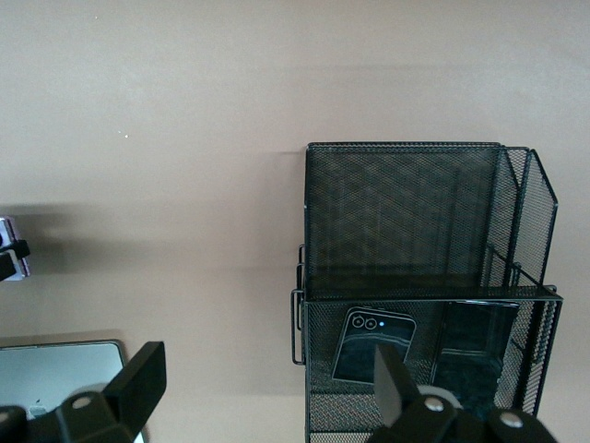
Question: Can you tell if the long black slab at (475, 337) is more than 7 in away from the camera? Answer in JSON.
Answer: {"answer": true}

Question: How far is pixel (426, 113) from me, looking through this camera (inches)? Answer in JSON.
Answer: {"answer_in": 17.1}

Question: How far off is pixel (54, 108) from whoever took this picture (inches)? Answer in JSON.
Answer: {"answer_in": 17.3}

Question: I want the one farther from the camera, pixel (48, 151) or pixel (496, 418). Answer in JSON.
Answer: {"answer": "pixel (48, 151)"}

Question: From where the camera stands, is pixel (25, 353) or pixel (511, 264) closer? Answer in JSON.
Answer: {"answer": "pixel (511, 264)"}

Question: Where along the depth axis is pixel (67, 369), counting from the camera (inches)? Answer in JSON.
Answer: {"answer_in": 21.3}

